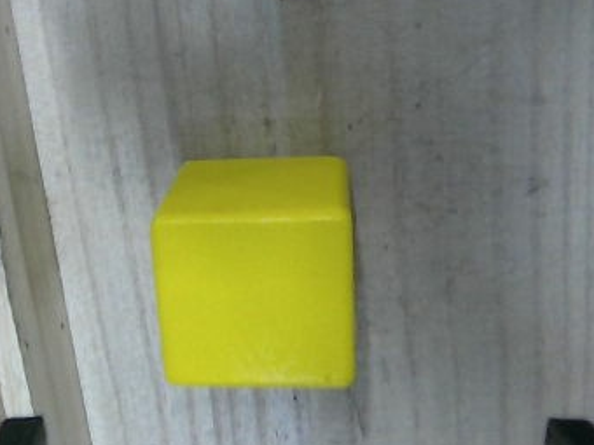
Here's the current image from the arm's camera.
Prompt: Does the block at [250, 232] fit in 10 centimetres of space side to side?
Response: yes

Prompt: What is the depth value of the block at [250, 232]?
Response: around 0.194 metres

